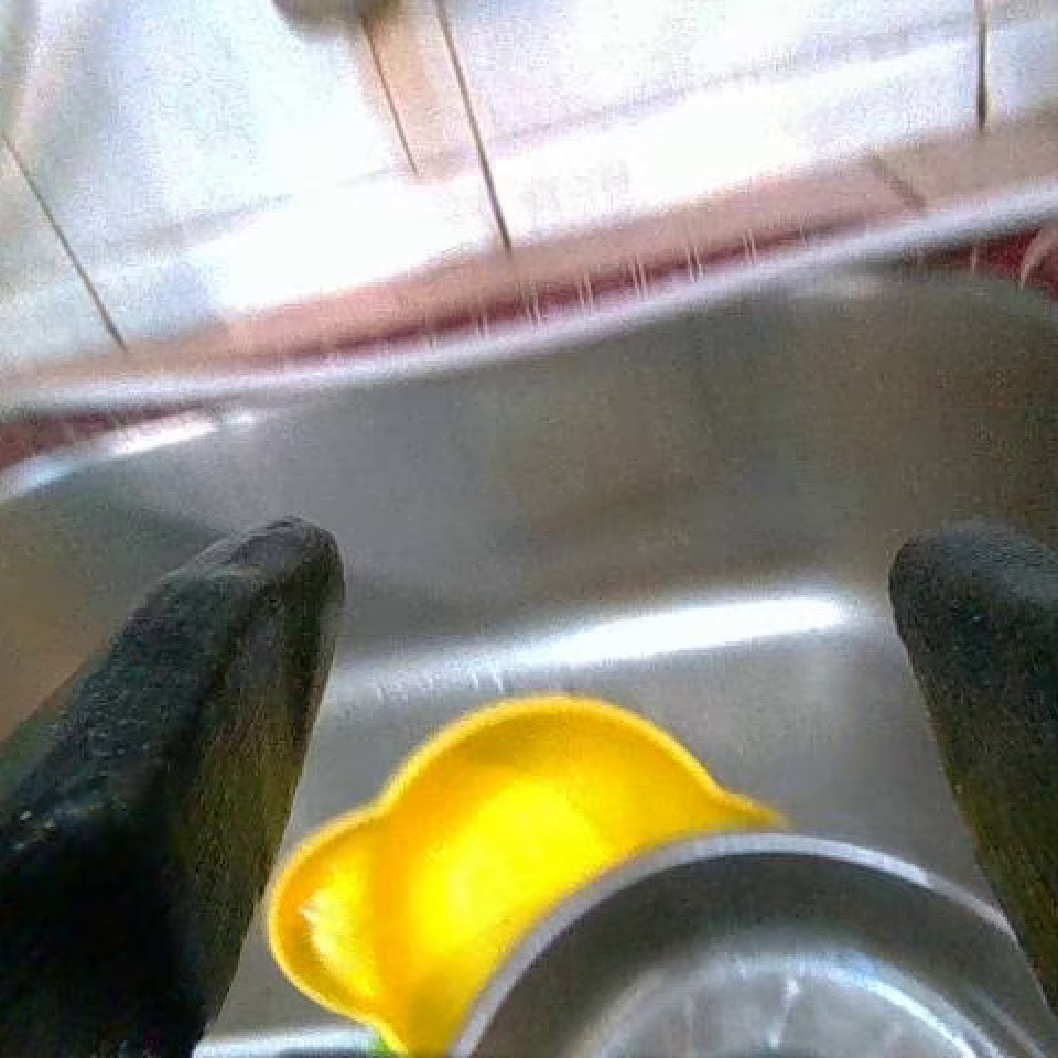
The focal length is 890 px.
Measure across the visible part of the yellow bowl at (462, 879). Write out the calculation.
Real size ≈ 11.6 cm
Edge pixels: (298, 991), (671, 737)
Size in pixels = √((671 − 298)² + (991 − 737)²) = 451 px
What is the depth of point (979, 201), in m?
0.273
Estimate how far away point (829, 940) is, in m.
0.205
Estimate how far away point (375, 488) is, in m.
0.335
